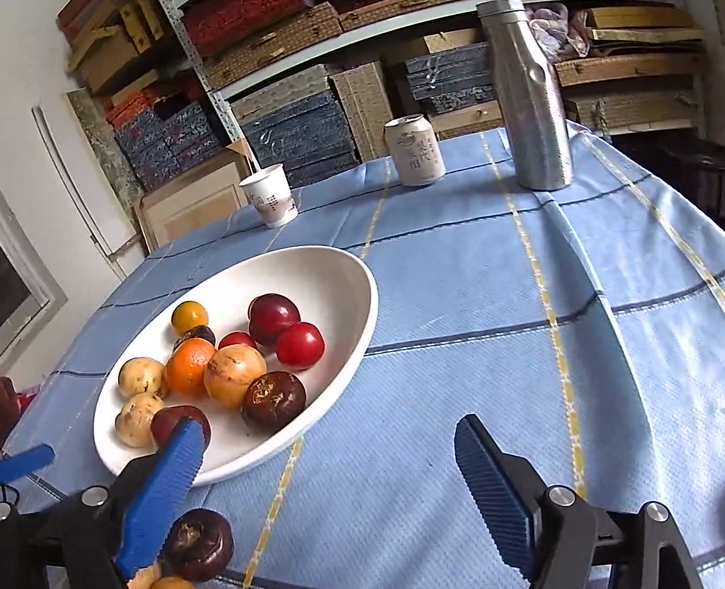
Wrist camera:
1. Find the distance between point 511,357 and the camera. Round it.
21 cm
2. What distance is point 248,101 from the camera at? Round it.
127 cm
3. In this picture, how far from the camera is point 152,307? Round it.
49 cm
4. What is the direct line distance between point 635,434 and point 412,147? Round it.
41 cm
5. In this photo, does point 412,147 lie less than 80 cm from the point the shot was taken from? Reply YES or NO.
YES
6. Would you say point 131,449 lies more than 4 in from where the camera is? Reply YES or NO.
YES
